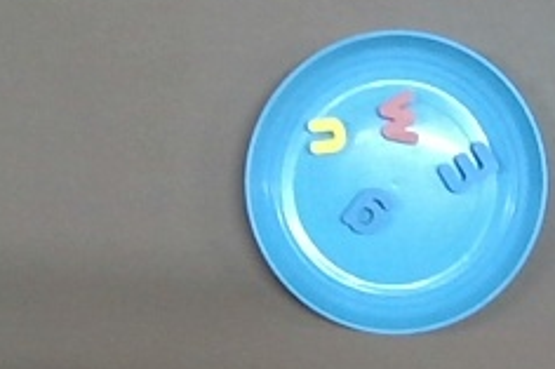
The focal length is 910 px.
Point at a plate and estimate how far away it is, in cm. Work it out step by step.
Location: (393, 165)
Endpoints: (245, 182), (546, 182)
Size in the image = 546 - 245 = 301 px
True size ≈ 19.7 cm
Depth = focal length * true size / size in the image = 910 * 19.7 / 301 = 59.6 cm
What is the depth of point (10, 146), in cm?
60.9
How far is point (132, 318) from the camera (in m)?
0.624
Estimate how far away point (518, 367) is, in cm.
63.2
